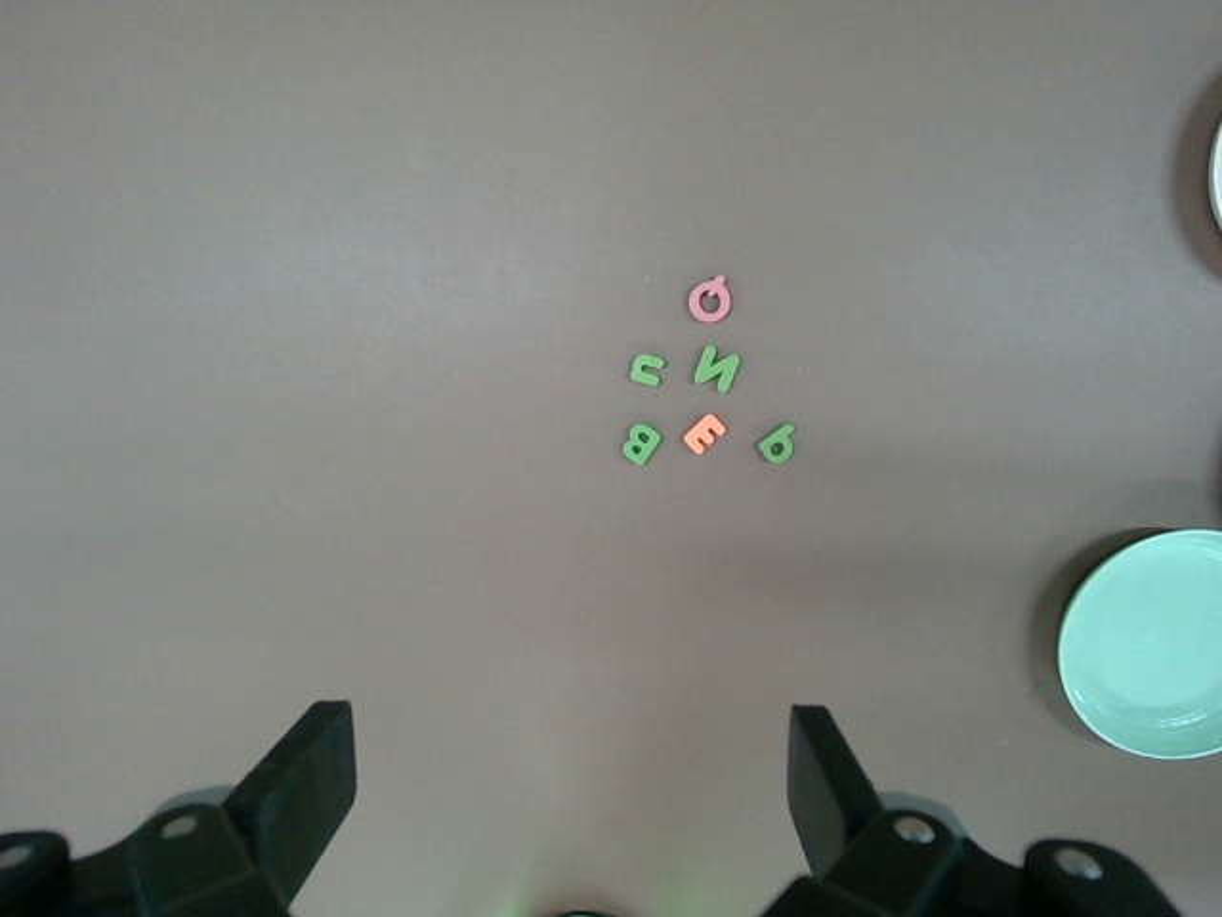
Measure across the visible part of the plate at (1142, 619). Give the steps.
Actual size ≈ 18.3 cm
Edge pixels: (1140, 541), (1140, 753)
Apparent size = 753 − 541 = 212 px
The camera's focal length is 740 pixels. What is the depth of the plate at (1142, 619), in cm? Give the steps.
Depth = focal length × actual size ÷ apparent size = 740 × 18.3 ÷ 212 = 63.9 cm
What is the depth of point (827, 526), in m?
0.628
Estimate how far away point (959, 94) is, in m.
0.571
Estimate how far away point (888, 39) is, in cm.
56.8
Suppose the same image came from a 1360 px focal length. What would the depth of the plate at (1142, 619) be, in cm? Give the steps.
Depth = focal length × actual size ÷ apparent size = 1360 × 18.3 ÷ 212 = 117.4 cm
